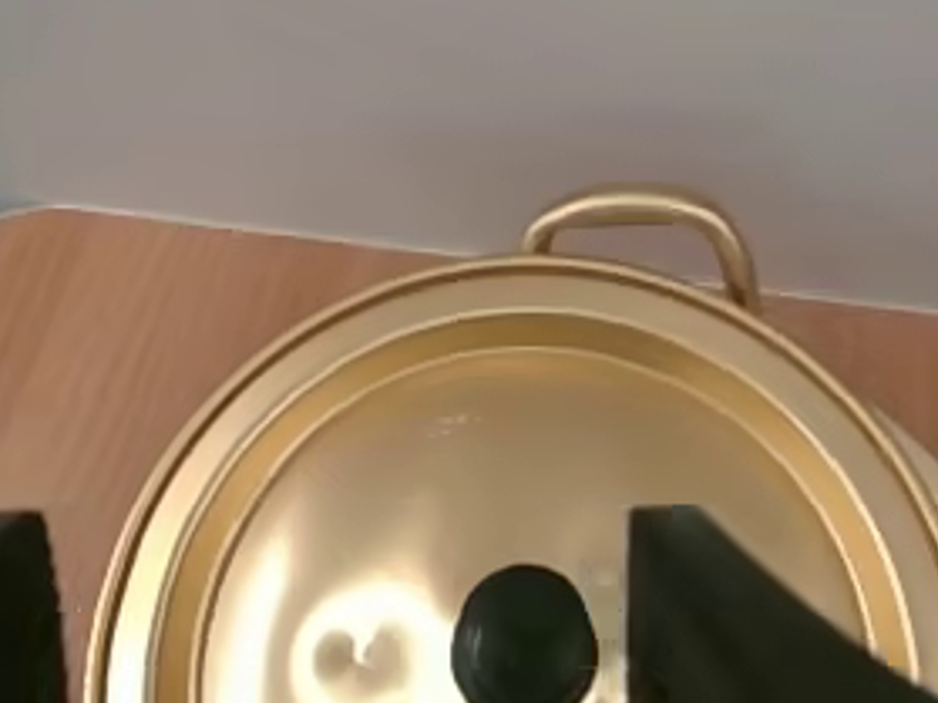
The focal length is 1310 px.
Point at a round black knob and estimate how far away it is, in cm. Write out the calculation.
Location: (519, 647)
Edges: (454, 676), (589, 622)
Span in pixels = √((589 - 454)² + (676 - 622)²) = 145 px
Physical span ≈ 2.6 cm
Depth = focal length × physical span / span in pixels = 1310 × 2.6 / 145 = 23.5 cm
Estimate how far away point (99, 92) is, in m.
0.357
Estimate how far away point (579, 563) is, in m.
0.262
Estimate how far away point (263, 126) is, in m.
0.354
